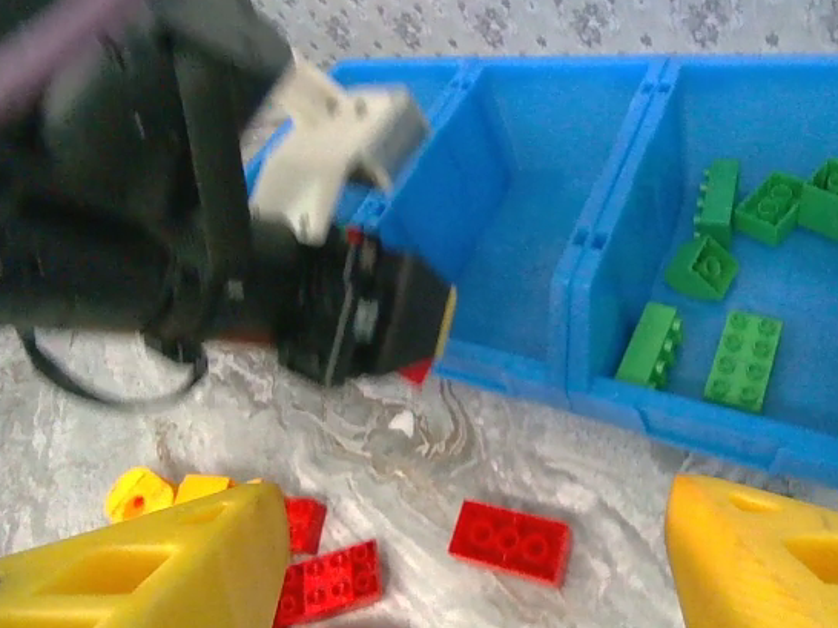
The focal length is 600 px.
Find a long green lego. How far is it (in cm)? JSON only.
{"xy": [657, 338], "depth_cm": 36.8}
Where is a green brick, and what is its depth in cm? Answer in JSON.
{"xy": [766, 215], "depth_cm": 41.3}
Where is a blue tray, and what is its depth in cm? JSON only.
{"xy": [548, 195], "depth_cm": 51.8}
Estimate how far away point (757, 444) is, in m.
0.299
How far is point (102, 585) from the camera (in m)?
0.071
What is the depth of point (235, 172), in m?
0.178
